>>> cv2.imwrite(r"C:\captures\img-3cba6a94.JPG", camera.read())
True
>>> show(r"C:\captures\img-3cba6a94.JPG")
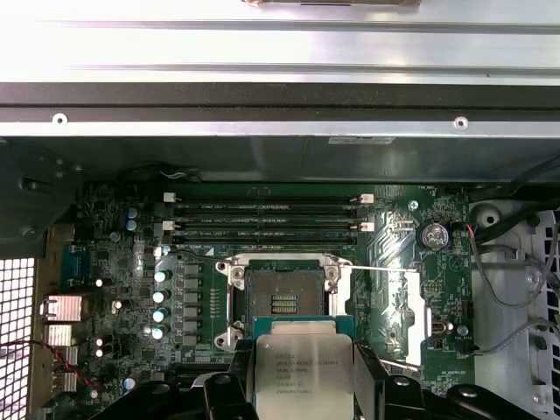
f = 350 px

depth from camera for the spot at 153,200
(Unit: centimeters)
26.5 centimeters
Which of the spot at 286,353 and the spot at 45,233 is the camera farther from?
the spot at 45,233
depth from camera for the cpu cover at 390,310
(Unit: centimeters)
26.0 centimeters
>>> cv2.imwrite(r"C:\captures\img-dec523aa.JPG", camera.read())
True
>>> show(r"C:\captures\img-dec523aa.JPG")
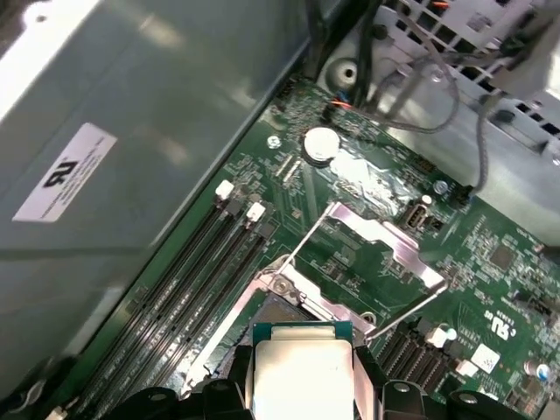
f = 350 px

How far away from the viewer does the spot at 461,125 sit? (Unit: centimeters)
22.0 centimeters
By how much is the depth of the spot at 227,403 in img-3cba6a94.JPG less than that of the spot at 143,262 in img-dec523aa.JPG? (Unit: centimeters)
9.8 centimeters
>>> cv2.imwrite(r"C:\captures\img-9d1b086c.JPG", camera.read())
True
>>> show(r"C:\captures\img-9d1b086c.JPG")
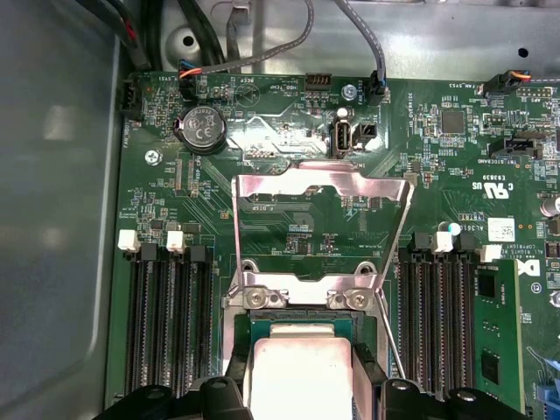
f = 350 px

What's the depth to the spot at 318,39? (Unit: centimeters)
18.8 centimeters
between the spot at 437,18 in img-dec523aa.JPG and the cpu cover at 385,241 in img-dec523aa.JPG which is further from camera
the spot at 437,18 in img-dec523aa.JPG
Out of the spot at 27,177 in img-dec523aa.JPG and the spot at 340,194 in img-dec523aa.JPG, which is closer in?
the spot at 27,177 in img-dec523aa.JPG
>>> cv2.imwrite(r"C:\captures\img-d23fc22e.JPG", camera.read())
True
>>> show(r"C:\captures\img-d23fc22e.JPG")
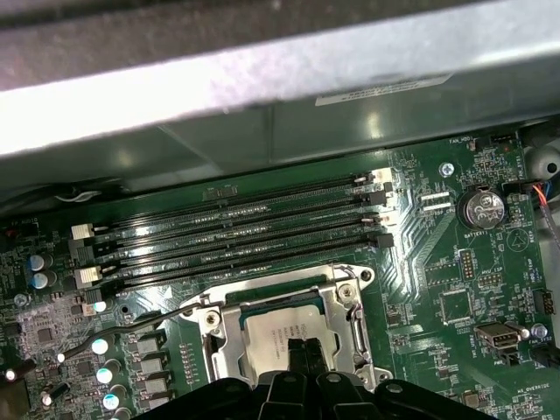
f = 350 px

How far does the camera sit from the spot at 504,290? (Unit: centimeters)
18.4 centimeters
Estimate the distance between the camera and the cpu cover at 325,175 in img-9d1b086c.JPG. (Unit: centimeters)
11.6 centimeters
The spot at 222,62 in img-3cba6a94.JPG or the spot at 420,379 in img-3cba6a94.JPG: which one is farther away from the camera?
the spot at 222,62 in img-3cba6a94.JPG
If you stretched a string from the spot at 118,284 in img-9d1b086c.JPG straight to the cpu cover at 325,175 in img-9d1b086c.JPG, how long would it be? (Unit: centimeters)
10.9 centimeters
